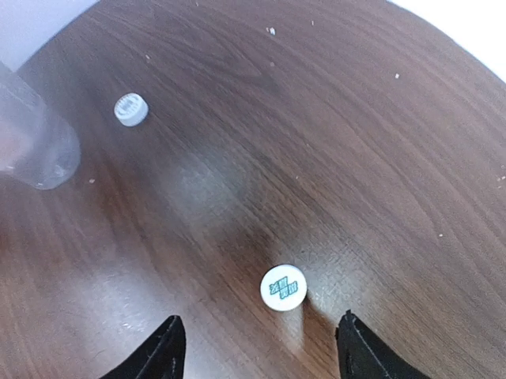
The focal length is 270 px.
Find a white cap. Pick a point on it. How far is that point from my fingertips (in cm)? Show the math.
Where the fingertips would meet: pixel (261, 331), depth: about 9.2 cm
White cap: pixel (283, 286), depth: about 15.9 cm
Forward = object depth - fingertip depth = 15.9 - 9.2 = 6.7 cm
Right of the fingertips: about 1.5 cm
Down from the fingertips: about 0.7 cm
Straight-line distance = sqrt(forward^2 + right^2 + down^2) = sqrt(6.7^2 + 1.5^2 + 0.7^2) = 6.9 cm
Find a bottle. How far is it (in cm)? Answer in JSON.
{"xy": [39, 144], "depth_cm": 16.7}
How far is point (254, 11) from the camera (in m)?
0.273
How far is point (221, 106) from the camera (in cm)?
22.4
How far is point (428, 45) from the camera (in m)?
0.236
